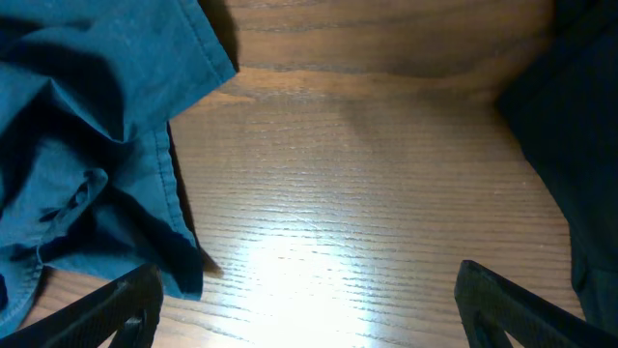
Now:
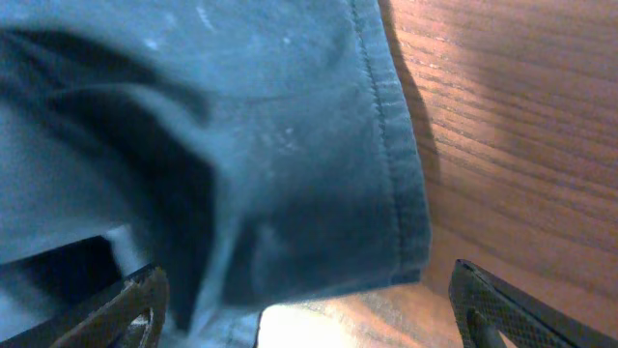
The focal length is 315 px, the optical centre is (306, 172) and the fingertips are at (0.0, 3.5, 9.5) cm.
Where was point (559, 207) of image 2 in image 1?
out of view
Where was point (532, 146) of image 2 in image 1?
out of view
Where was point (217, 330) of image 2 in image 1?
[149, 146]
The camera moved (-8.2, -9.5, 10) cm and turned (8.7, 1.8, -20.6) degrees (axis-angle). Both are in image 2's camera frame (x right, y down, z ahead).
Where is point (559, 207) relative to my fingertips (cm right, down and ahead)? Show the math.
Match in image 1: out of view, so can't triangulate
Depth ≈ 12.4 cm
Right of the camera = (x − centre x) × depth / focal length = (559 − 306) × 12.4 / 315 = 10.0 cm
Down from the camera = (y − centre y) × depth / focal length = (207 − 172) × 12.4 / 315 = 1.4 cm
From the fingertips = (right, down, depth) − fingertips = (10.0, 1.4, 12.4) − (0.0, 3.5, 9.5) = (10.0, -2.1, 2.9) cm
If I closed now, would that point be between the fingertips? no
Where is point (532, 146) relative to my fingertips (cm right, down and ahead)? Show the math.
Match in image 1: out of view, so can't triangulate
Depth ≈ 12.9 cm
Right of the camera = (x − centre x) × depth / focal length = (532 − 306) × 12.9 / 315 = 9.3 cm
Down from the camera = (y − centre y) × depth / focal length = (146 − 172) × 12.9 / 315 = -1.1 cm
From the fingertips = (right, down, depth) − fingertips = (9.3, -1.1, 12.9) − (0.0, 3.5, 9.5) = (9.3, -4.6, 3.4) cm
If I closed now, would that point be between the fingertips? no
